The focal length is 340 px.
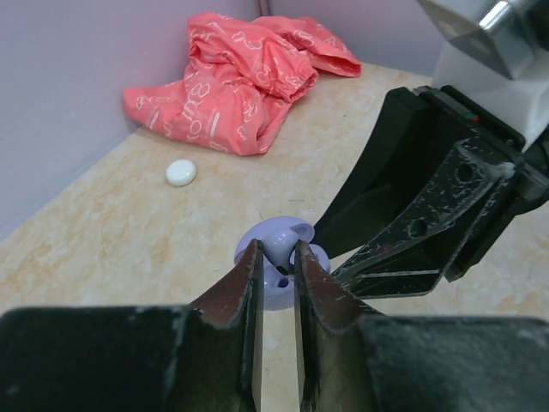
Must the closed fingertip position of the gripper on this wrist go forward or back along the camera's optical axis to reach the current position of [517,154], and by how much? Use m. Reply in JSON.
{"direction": "back", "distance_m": 0.021}

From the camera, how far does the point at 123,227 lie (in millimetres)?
510

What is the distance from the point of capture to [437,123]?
0.16m

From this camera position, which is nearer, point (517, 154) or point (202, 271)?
point (517, 154)

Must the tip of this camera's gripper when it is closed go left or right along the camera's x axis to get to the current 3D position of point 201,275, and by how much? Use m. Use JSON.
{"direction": "left", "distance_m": 0.104}

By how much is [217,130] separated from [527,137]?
0.47m

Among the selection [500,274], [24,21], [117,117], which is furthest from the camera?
[117,117]

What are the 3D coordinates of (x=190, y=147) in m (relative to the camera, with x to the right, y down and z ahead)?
(-0.157, -0.106, 0.598)

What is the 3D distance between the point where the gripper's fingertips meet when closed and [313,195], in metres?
0.35

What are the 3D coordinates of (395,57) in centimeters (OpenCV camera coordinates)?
(24.0, -30.7, 68.4)

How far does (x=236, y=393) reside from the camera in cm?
6.7

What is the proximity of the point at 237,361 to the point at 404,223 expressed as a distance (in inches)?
4.93

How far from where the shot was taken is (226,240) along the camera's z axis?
470mm

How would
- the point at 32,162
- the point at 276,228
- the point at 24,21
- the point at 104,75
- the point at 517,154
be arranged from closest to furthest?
the point at 517,154
the point at 276,228
the point at 24,21
the point at 32,162
the point at 104,75

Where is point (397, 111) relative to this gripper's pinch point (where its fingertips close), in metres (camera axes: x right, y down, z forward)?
(0.057, -0.065, 0.012)

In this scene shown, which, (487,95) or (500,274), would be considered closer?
(487,95)

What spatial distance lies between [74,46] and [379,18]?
1.807 ft

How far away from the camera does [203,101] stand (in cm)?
54.5

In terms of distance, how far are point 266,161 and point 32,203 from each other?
0.40m

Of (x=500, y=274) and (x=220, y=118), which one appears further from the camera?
(x=220, y=118)

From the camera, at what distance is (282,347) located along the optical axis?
1.229ft

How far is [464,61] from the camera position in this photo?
145 mm

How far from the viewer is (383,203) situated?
0.20 metres

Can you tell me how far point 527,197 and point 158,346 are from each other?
0.15 m

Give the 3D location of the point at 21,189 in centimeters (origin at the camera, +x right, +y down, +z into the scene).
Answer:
(-41.7, -2.8, 53.7)

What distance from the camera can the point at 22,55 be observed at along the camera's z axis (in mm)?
470

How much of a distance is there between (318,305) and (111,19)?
0.64m
